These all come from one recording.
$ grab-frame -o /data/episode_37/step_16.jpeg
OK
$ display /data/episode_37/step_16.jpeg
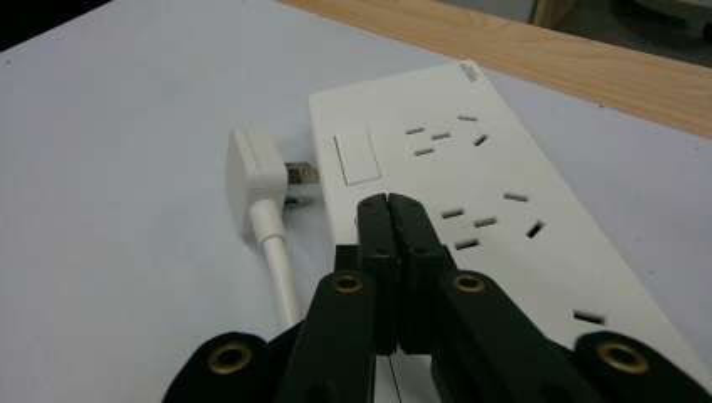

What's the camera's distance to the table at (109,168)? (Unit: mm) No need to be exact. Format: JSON {"estimate_mm": 199}
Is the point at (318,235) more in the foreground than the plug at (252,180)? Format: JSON {"estimate": false}
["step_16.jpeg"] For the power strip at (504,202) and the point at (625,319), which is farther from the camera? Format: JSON {"estimate": "power strip at (504,202)"}
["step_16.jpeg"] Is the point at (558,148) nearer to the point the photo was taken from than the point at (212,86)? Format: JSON {"estimate": true}
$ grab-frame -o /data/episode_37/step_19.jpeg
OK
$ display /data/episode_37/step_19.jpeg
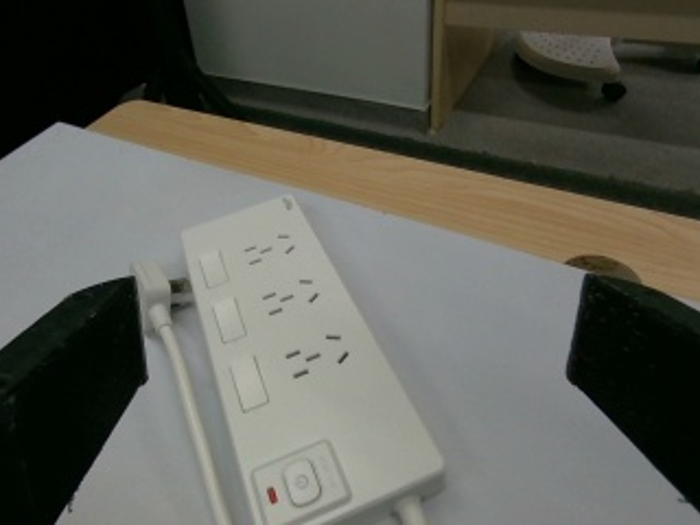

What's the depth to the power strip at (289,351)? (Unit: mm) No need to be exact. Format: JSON {"estimate_mm": 251}
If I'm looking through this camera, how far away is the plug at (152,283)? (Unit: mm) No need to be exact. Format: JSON {"estimate_mm": 280}
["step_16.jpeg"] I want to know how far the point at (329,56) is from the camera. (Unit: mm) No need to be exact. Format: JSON {"estimate_mm": 241}
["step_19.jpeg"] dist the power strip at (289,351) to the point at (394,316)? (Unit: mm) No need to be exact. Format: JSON {"estimate_mm": 73}
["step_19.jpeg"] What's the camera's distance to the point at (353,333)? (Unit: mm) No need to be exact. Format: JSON {"estimate_mm": 256}
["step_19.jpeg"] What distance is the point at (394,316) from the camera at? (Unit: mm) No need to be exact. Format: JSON {"estimate_mm": 292}
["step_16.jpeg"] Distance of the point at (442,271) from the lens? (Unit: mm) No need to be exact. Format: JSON {"estimate_mm": 75}
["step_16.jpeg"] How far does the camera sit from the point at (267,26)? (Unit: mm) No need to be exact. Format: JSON {"estimate_mm": 277}
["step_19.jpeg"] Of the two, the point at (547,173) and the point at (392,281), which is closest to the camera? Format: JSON {"estimate": "point at (392,281)"}
